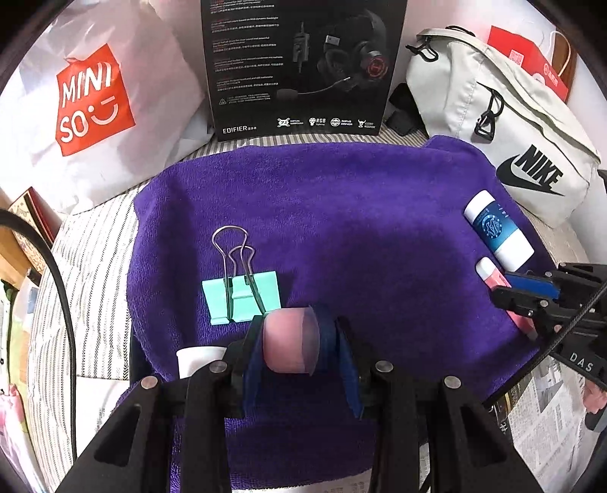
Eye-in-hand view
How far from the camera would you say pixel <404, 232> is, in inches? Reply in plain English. The camera sees pixel <404, 232> at a depth of 6.6 in.
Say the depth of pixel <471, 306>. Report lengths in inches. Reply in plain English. Along the camera's viewing axis, pixel <471, 306> is 5.3 in out.
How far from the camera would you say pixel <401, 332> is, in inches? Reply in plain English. Pixel <401, 332> appears at a camera distance of 5.0 in.
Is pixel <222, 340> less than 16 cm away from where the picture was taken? yep
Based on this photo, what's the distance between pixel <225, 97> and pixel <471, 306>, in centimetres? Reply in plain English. distance from pixel <225, 97> to pixel <471, 306> is roughly 29.7 cm
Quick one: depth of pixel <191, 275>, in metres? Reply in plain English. The estimated depth of pixel <191, 275> from the camera is 0.137 m.
